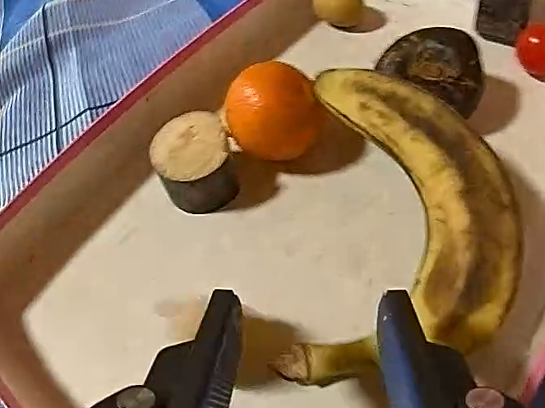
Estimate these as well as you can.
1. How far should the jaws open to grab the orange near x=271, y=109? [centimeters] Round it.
4 centimeters
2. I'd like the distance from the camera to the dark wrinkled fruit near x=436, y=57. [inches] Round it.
8 inches
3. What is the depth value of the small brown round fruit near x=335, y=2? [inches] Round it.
10 inches
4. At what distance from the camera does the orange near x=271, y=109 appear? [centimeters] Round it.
19 centimeters
